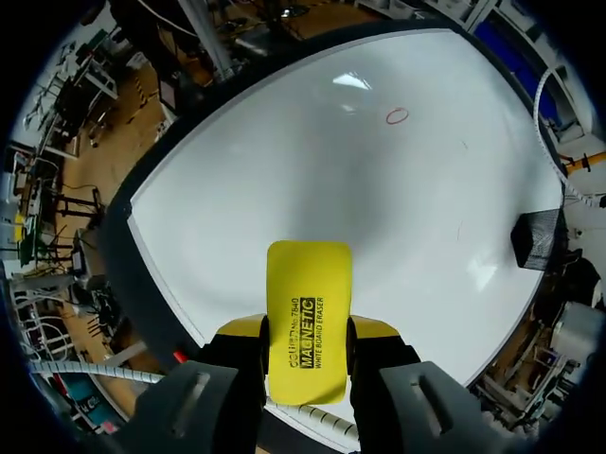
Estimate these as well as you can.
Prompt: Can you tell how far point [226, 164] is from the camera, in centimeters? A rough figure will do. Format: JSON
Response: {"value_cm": 21}

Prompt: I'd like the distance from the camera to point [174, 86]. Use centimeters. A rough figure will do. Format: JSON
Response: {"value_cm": 53}

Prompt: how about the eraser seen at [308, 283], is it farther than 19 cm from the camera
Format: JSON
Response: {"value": false}

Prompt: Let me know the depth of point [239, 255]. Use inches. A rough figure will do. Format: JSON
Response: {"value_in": 8}

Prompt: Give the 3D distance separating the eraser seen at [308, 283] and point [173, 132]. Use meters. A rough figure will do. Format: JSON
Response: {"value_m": 0.28}

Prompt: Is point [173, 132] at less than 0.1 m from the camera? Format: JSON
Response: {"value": false}

